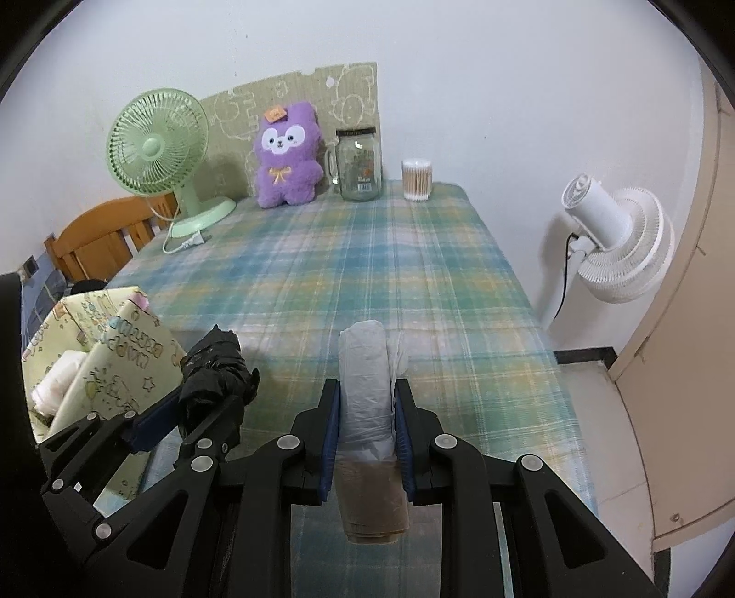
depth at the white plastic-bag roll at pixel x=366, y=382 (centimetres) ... 11.1
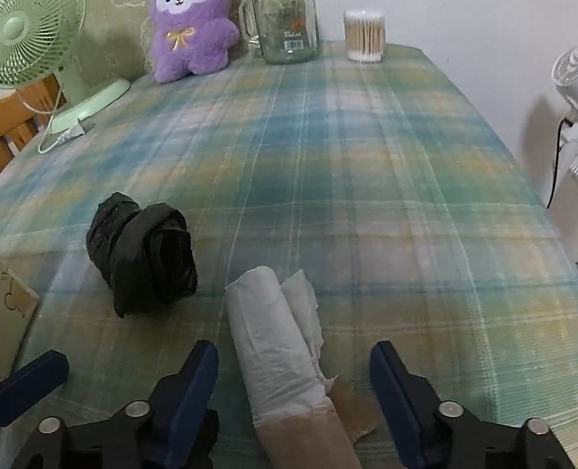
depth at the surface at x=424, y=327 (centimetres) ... 12.3
